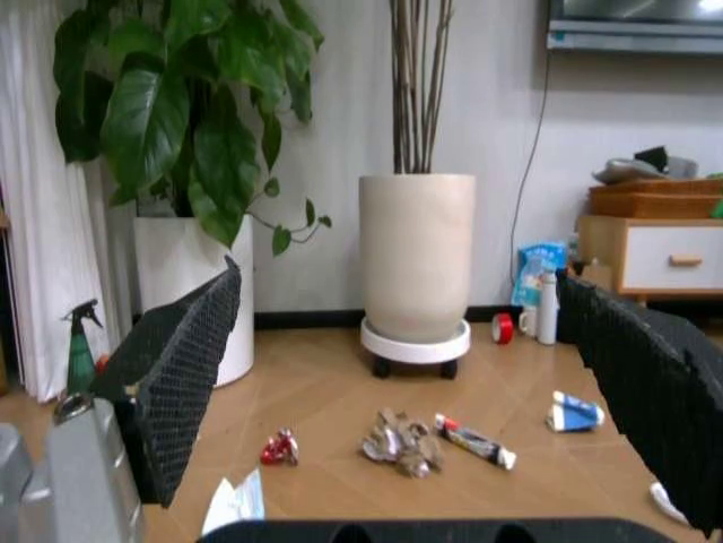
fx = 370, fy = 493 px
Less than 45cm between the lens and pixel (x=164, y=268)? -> no
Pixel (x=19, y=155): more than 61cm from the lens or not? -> yes
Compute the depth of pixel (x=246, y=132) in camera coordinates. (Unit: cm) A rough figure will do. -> about 107cm
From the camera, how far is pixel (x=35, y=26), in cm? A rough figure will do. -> about 101cm
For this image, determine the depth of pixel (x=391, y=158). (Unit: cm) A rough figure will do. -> about 161cm
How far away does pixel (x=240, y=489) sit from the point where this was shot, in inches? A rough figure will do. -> about 29in
